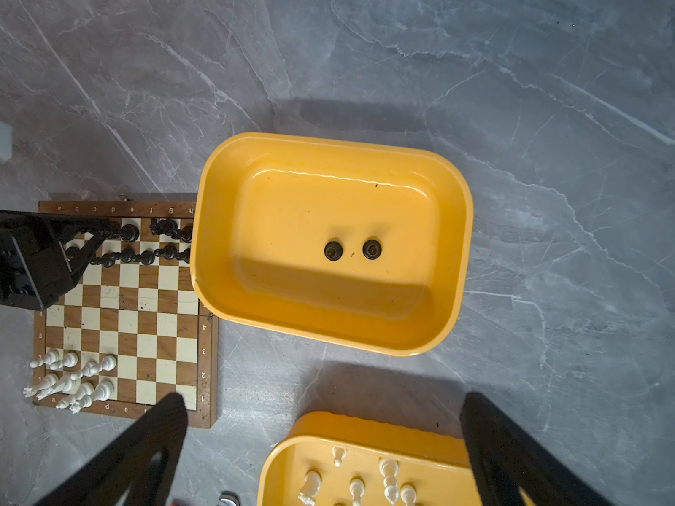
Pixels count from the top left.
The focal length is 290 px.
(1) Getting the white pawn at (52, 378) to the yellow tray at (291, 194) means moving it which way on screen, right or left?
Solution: Right.
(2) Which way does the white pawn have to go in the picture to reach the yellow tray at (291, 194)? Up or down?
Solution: Up.
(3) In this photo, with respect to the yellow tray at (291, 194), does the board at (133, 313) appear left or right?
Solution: Left.
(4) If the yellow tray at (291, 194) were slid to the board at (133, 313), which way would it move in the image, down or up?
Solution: Down.
